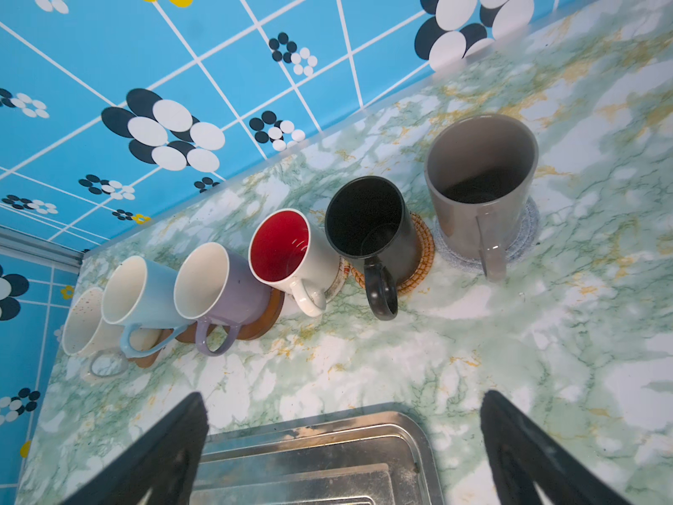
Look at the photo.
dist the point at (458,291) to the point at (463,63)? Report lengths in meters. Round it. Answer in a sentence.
The real-world distance between the point at (458,291) and the point at (463,63) is approximately 0.33 metres.
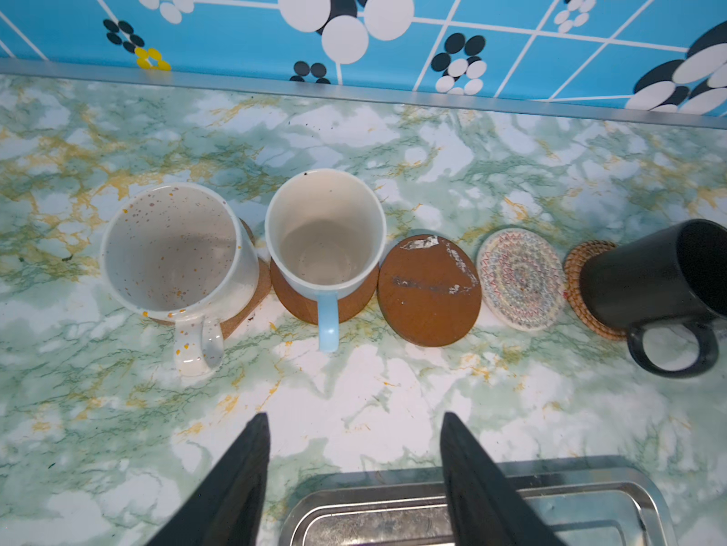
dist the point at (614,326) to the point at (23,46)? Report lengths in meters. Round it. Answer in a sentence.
The real-world distance between the point at (614,326) and the point at (23,46) is approximately 0.73 metres.
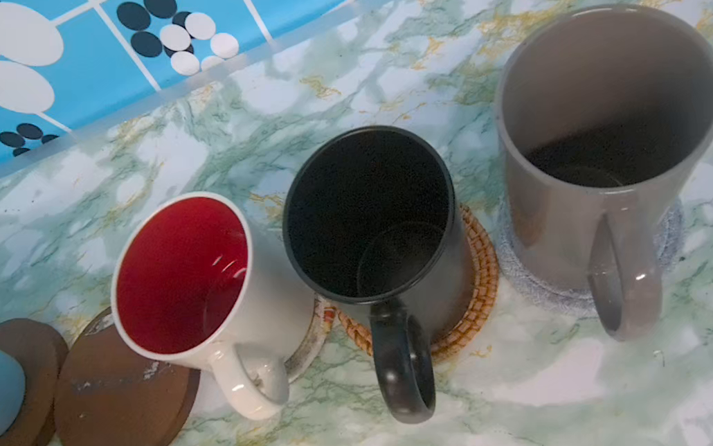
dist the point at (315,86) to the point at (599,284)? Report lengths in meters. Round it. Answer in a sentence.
The real-world distance between the point at (315,86) and the point at (599,284) is approximately 0.26 metres.
